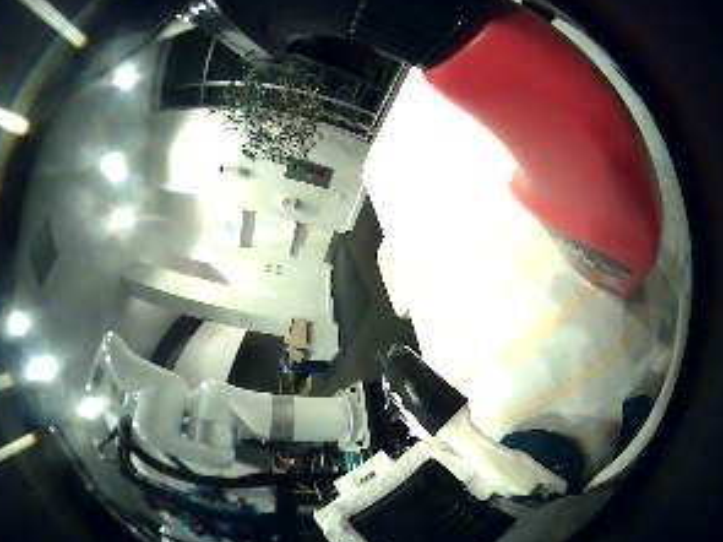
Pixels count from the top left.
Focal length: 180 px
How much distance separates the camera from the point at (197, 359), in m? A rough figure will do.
Approximately 3.04 m.
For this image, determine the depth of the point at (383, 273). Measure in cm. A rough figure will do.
Approximately 118 cm.
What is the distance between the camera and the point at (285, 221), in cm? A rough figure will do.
Approximately 341 cm.
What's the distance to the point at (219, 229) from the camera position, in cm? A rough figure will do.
Approximately 314 cm.
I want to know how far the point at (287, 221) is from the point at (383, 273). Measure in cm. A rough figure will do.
Approximately 292 cm.
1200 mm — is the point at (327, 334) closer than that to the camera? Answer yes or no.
No.
